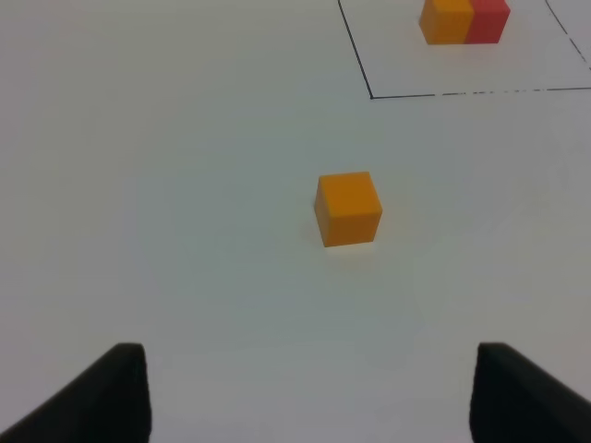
### I'd like the distance from the camera to the point at (42, 233). [cm]
41.2 cm.

### How far away from the viewer does the point at (454, 192) sit in cm?
45.5 cm.

### I'd like the distance from the camera to the point at (304, 408). [cm]
34.1 cm.

